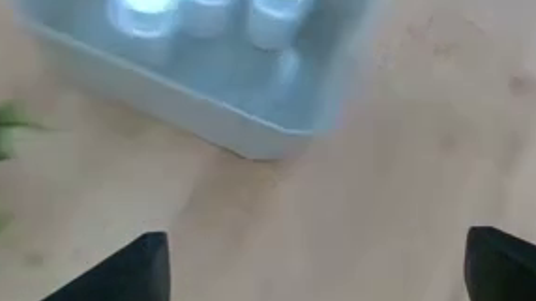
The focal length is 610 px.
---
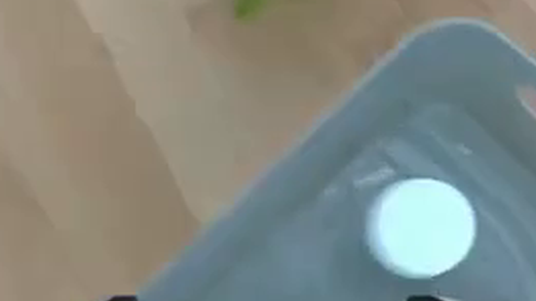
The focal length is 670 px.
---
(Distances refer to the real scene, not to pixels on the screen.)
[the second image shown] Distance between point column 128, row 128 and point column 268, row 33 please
8.8 cm

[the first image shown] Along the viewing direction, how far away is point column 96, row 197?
38.2 cm

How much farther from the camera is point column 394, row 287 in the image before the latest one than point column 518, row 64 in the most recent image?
14.9 cm

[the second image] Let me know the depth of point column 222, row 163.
33.8 cm

